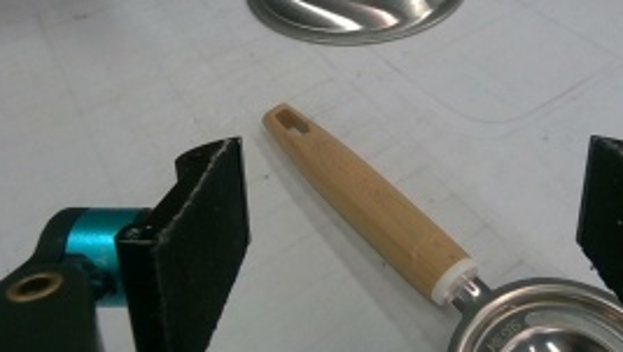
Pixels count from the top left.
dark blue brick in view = No
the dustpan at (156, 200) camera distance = Not found
